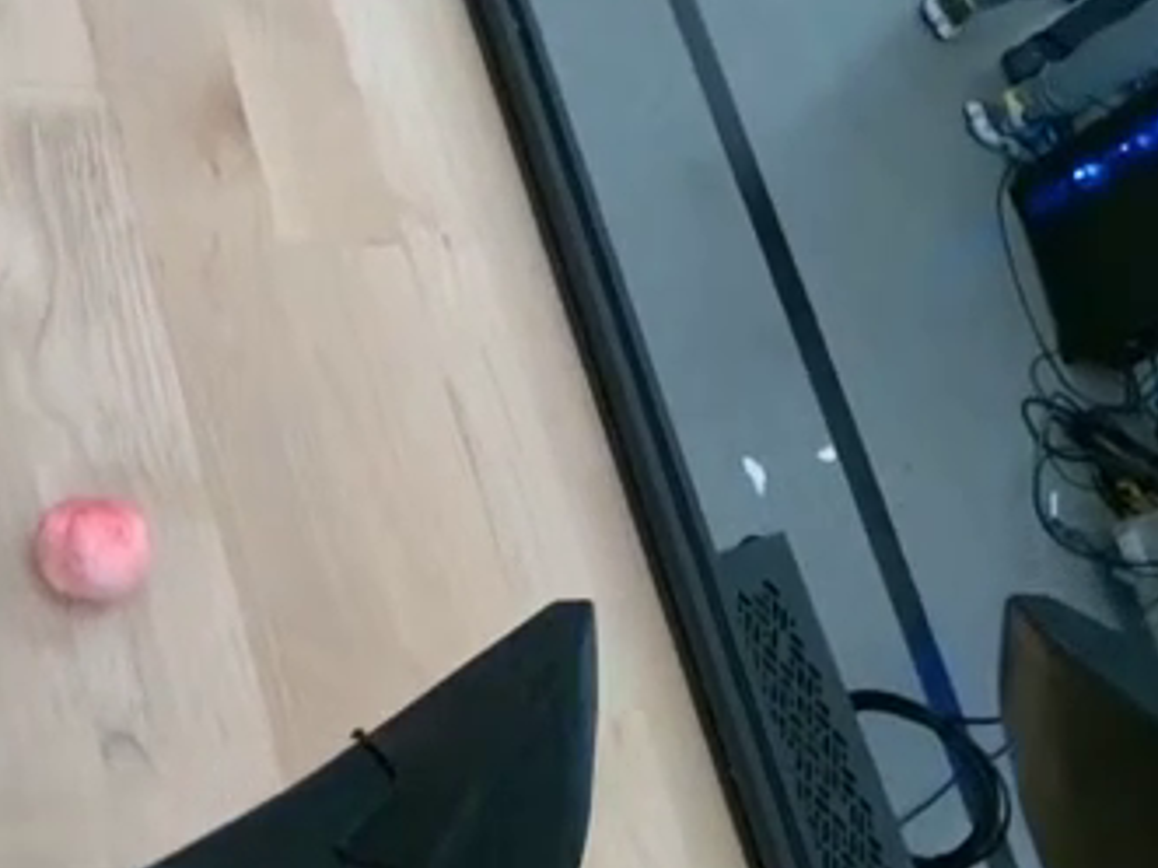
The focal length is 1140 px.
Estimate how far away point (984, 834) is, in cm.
143.9
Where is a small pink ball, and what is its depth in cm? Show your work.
Position in the image: (96, 537)
Edges: (36, 549), (148, 549)
Apparent span = 148 − 36 = 112 px
Physical span ≈ 2.9 cm
Distance from the camera = focal length × physical span / apparent span = 1140 × 2.9 / 112 = 29.5 cm
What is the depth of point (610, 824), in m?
0.399
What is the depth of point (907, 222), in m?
2.217
